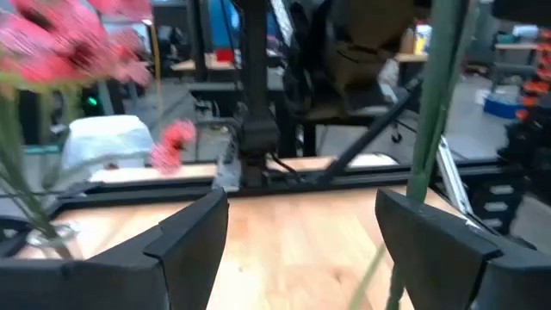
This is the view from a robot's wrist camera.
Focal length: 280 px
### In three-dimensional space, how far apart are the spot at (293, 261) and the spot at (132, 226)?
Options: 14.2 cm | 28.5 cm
28.5 cm

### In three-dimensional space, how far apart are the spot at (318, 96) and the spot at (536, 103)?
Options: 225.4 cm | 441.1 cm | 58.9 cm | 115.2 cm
58.9 cm

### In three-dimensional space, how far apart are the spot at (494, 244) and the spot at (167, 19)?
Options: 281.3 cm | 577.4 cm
577.4 cm

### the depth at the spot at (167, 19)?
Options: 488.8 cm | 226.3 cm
488.8 cm

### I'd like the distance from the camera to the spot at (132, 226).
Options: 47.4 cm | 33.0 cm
47.4 cm

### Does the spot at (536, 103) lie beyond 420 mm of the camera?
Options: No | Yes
Yes

